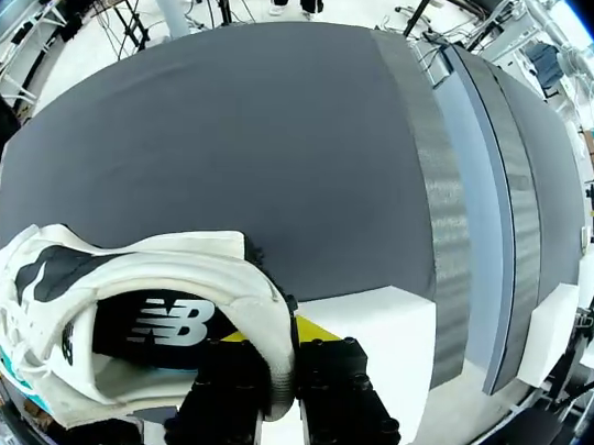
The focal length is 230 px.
[request] Determine the distance from point (310, 138) to point (397, 221). (in cm)
[reply] About 22.8cm apart.
[request] How far away from the viewer does point (436, 231) sit? (in cm)
[reply] It's about 42.7cm away.
[request] Estimate the real-world distance between point (416, 90) and point (436, 231). (in cm)
[reply] approx 35.0cm
[request] Can you tell if point (283, 164) is more than 20cm away from the camera?
[reply] yes
